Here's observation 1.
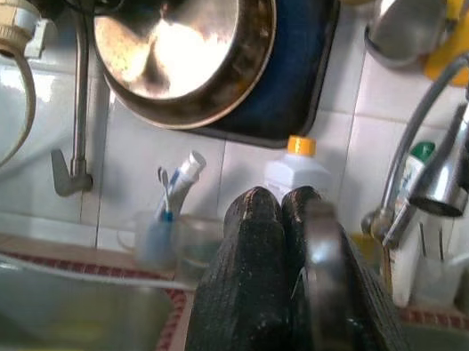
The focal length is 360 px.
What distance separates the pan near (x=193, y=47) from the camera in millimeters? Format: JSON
{"value_mm": 462}
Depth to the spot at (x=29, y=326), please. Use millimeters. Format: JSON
{"value_mm": 514}
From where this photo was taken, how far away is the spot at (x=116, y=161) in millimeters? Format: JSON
{"value_mm": 574}
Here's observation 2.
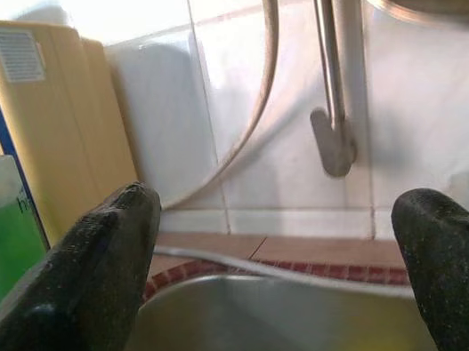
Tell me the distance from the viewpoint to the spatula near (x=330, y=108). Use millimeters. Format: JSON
{"value_mm": 358}
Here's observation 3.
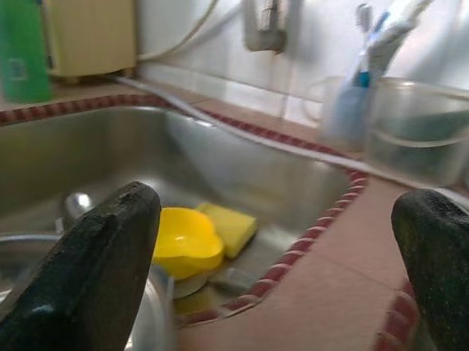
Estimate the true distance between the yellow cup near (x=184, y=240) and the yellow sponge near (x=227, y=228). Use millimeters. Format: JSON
{"value_mm": 78}
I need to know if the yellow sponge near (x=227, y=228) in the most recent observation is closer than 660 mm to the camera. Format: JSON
{"value": true}
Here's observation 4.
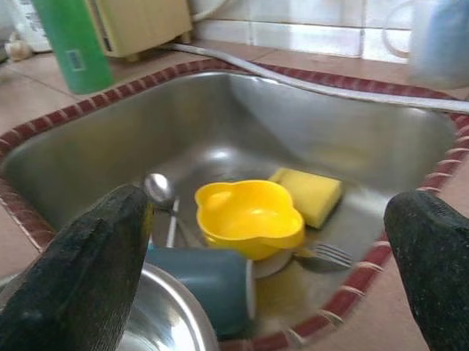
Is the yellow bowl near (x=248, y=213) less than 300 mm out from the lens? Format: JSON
{"value": false}
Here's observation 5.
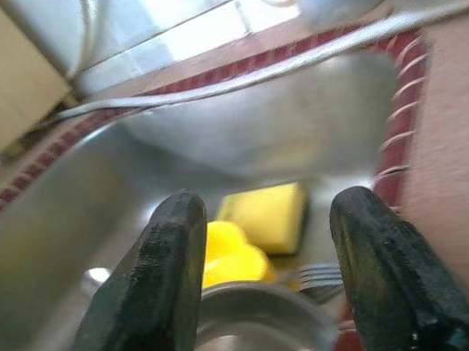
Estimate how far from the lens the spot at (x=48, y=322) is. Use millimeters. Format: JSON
{"value_mm": 389}
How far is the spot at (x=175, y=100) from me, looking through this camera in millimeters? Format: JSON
{"value_mm": 333}
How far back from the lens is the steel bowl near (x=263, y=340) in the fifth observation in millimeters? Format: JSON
{"value_mm": 241}
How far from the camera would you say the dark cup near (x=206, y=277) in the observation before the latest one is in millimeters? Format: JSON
{"value_mm": 295}
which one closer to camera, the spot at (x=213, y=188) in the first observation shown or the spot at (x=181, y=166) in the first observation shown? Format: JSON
{"value": "spot at (x=181, y=166) in the first observation shown"}
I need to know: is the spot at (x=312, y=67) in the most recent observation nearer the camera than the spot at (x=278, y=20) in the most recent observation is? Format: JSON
{"value": true}
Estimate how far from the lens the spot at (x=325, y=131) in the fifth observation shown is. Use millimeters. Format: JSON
{"value_mm": 275}
